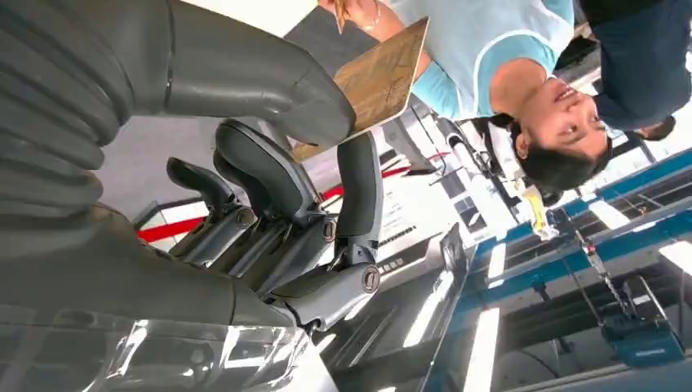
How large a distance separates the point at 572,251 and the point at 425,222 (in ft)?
12.31

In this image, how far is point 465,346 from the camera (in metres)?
3.86

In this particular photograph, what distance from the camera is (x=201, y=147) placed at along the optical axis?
2675 mm

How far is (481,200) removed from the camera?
7.32 metres

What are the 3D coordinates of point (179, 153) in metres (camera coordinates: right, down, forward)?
(-1.219, -0.334, 2.575)

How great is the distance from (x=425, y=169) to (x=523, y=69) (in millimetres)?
2687

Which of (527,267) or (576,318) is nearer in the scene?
(576,318)

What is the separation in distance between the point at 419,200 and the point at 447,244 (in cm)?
251.0

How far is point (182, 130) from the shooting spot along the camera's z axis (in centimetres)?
231.8

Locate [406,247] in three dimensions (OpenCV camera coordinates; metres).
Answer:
(1.336, 1.089, 7.831)

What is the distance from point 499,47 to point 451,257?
4712mm

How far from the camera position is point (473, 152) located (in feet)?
7.19

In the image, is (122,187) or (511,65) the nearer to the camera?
(511,65)

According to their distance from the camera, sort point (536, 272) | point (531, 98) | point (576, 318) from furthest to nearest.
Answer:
point (536, 272)
point (576, 318)
point (531, 98)

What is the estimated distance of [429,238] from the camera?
7651mm

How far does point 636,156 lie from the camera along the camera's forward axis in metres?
4.89

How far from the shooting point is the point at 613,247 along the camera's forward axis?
146.71 inches
